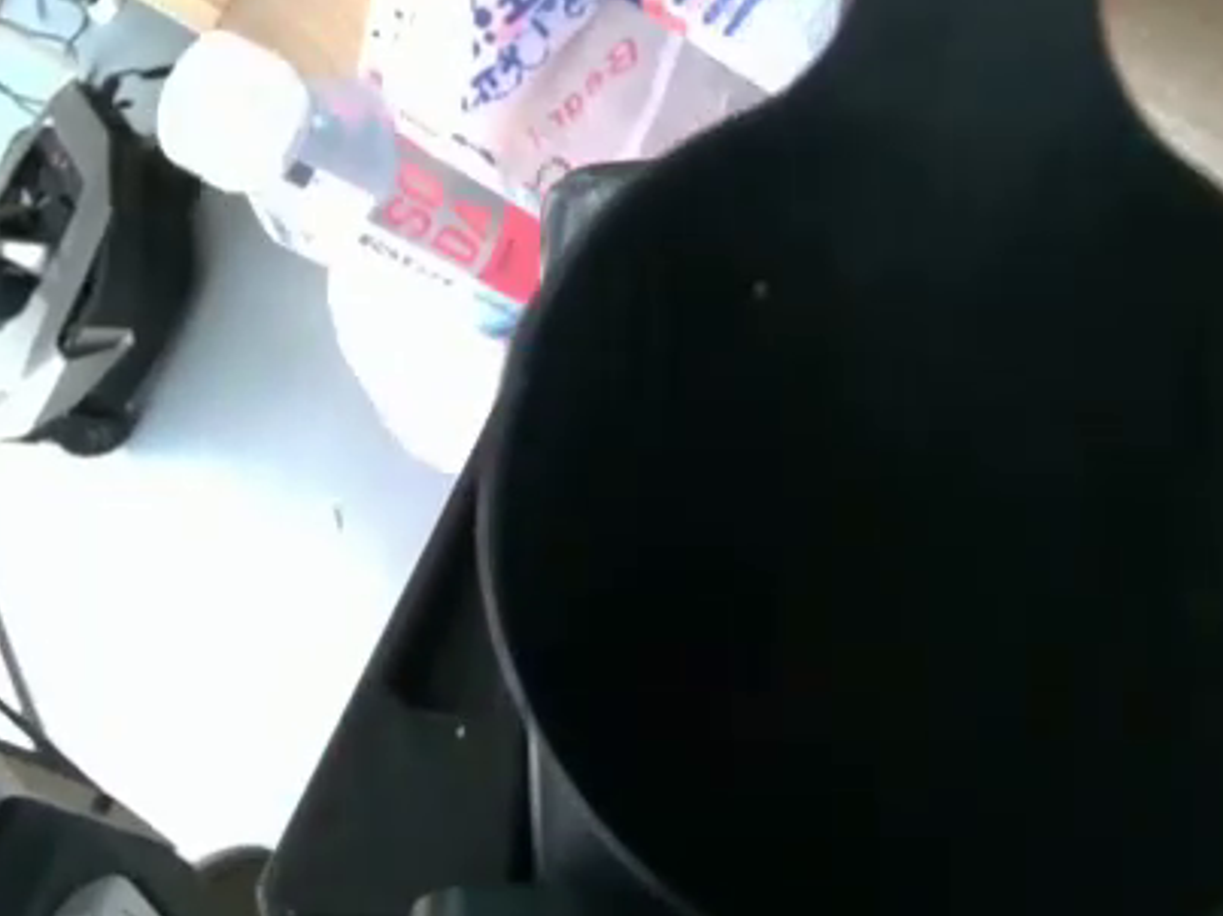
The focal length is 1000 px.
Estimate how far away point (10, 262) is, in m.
1.792
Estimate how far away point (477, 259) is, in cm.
33.5
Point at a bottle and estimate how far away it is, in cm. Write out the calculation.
Pixel: (289, 141)
Edges: (300, 251), (397, 126)
Size in pixels = sqrt((397 - 300)**2 + (251 - 126)**2) = 158 px
Physical size ~ 4.9 cm
Distance from the camera = focal length * physical size / size in pixels = 1000 * 4.9 / 158 = 31.0 cm
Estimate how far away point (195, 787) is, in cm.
166.1
